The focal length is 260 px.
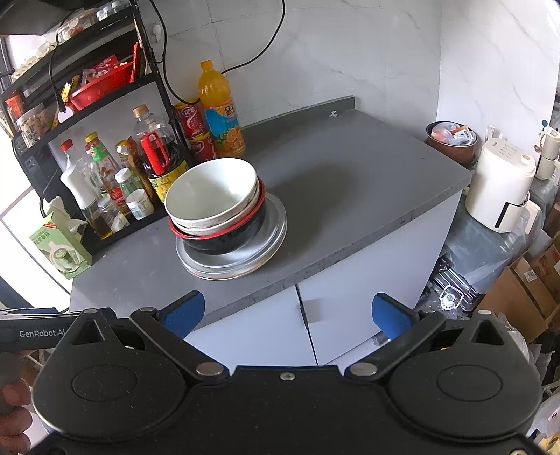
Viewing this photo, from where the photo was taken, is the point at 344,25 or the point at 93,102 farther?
the point at 344,25

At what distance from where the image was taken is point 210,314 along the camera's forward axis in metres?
0.38

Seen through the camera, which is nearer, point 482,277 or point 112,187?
point 112,187

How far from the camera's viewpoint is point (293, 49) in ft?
2.07

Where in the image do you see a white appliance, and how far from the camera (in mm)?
(501,193), 571 mm

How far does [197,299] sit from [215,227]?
0.24m

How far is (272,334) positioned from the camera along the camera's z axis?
1.736 feet

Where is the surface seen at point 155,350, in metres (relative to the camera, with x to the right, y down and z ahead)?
(-0.038, 0.034, 0.063)

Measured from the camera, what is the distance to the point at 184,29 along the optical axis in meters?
0.48

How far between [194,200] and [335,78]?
642 millimetres

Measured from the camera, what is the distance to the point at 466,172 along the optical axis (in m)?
0.51

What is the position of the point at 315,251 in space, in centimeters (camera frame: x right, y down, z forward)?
(4.8, 3.4, 42.8)

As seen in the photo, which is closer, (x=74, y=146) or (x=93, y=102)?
(x=93, y=102)

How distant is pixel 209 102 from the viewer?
571mm

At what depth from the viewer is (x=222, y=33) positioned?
1.716 feet

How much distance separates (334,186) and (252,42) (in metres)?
0.47

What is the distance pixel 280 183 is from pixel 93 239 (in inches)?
20.31

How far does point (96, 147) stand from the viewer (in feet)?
1.48
